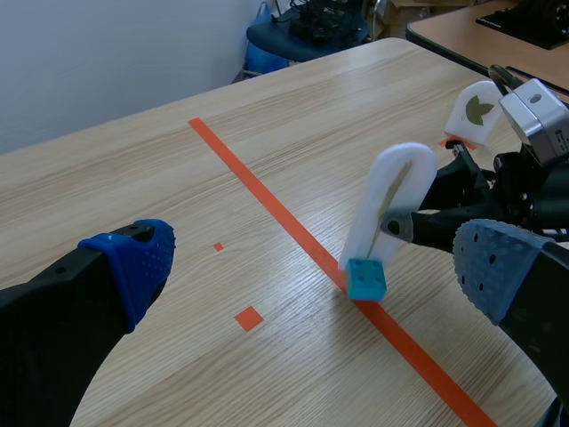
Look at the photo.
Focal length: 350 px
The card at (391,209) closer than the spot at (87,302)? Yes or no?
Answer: no
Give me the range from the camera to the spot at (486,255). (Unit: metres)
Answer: 0.095 m
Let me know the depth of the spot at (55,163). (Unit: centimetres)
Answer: 45.4 cm
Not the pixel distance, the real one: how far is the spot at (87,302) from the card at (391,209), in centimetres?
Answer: 24.3 cm
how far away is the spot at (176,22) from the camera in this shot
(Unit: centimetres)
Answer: 124.2 cm
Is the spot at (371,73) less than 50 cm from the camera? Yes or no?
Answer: no
